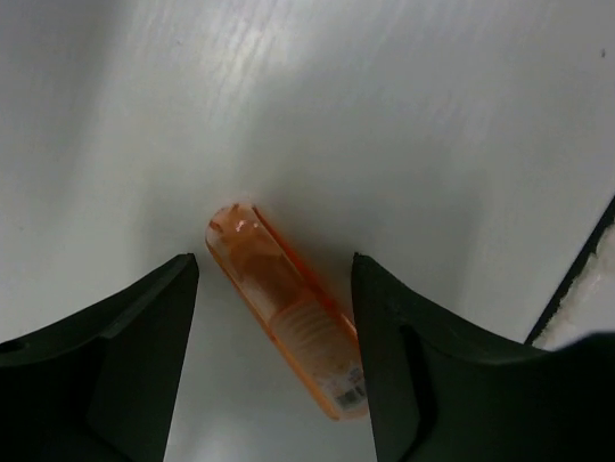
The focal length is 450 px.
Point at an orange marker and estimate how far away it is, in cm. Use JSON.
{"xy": [297, 313], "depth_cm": 14.4}
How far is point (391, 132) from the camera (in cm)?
13.9
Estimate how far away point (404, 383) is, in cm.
8.2
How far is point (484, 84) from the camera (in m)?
0.14
